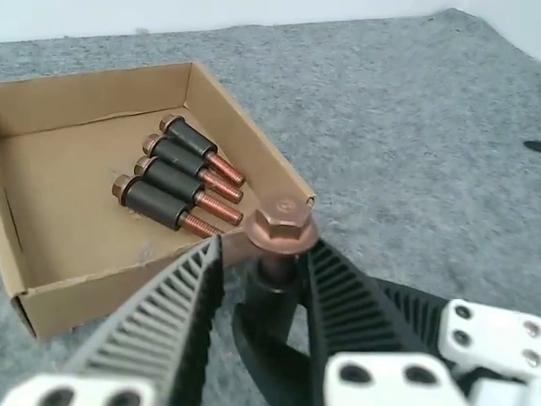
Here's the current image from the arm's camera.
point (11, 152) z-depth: 32 centimetres
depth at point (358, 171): 38 centimetres
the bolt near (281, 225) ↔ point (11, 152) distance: 30 centimetres
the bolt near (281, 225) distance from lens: 11 centimetres
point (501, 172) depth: 42 centimetres
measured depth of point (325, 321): 9 centimetres
